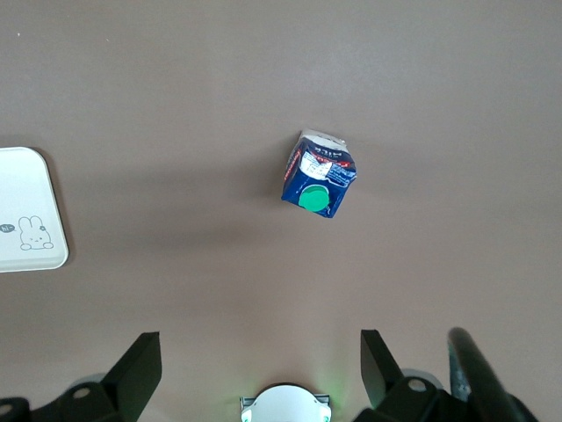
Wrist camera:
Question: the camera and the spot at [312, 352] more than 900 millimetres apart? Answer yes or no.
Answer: no

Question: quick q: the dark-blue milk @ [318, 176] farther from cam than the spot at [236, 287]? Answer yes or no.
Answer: no

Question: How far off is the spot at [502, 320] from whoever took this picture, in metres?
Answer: 0.661 metres

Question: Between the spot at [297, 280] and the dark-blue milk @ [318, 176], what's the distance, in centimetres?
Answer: 31.0 centimetres

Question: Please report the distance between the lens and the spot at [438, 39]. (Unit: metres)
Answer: 0.524 metres

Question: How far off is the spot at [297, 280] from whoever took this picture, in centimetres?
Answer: 63.6 centimetres

